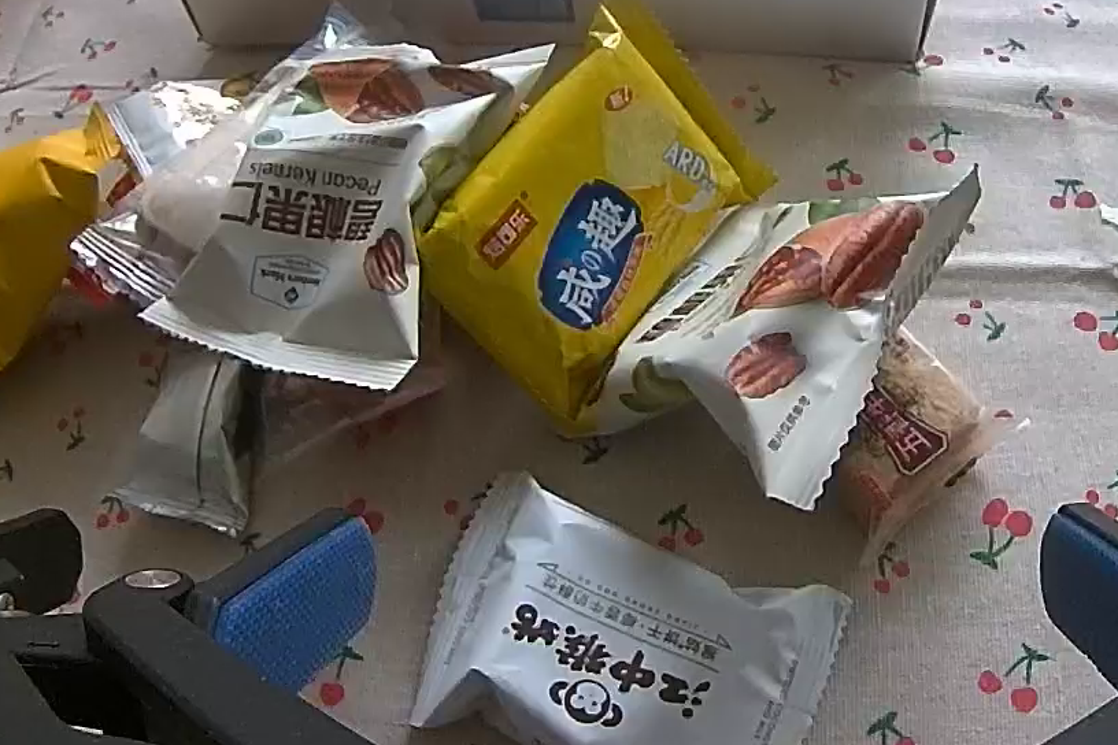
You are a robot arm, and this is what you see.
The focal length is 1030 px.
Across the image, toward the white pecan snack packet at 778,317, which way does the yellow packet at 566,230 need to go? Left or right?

right

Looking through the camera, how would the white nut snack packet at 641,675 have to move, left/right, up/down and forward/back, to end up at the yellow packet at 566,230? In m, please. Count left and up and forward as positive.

+0.018, +0.090, +0.033

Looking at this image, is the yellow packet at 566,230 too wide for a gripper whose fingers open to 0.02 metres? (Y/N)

Y

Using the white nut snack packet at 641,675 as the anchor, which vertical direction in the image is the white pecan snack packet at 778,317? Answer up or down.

up

